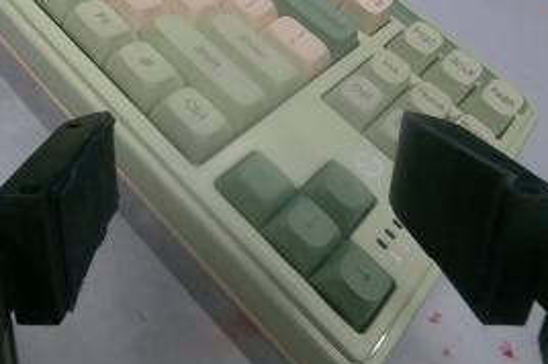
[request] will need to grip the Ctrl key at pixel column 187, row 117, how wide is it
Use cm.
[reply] 2.1
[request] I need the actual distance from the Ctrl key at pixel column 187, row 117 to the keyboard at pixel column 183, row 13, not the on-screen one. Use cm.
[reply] 5.0
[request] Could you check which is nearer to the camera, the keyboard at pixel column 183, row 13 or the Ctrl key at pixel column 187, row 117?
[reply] Ctrl key
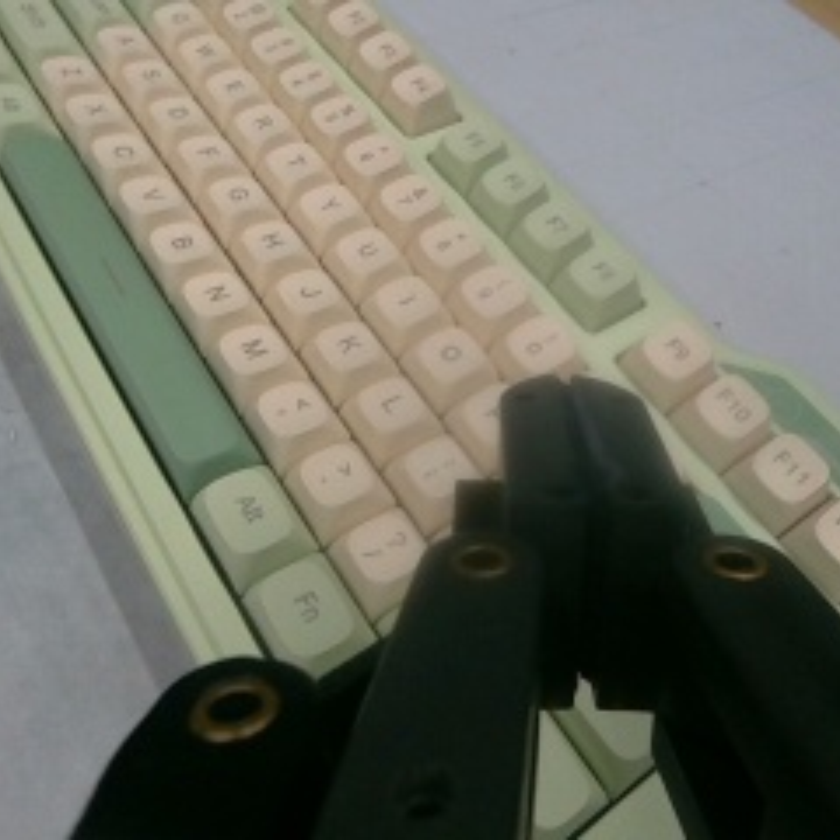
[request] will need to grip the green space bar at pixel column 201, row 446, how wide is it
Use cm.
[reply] 1.9
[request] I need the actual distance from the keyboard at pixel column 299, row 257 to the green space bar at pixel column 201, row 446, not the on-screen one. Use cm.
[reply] 5.7
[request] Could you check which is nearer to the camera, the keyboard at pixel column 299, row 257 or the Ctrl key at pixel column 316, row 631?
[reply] Ctrl key
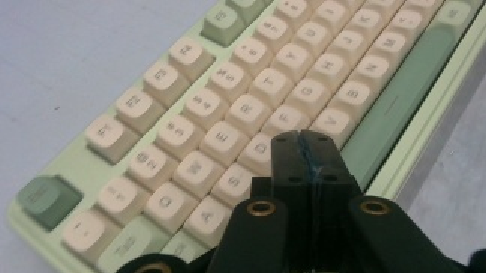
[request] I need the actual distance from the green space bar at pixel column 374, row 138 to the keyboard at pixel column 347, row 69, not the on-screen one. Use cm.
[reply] 4.3
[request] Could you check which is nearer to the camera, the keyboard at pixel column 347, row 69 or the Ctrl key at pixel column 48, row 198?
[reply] Ctrl key
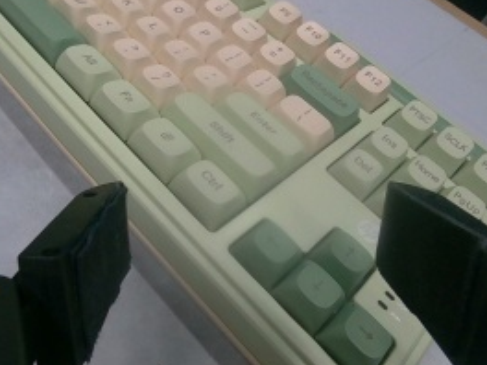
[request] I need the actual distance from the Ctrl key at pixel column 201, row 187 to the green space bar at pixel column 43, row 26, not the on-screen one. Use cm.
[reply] 9.6
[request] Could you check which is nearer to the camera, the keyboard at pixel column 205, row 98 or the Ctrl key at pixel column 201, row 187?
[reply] Ctrl key
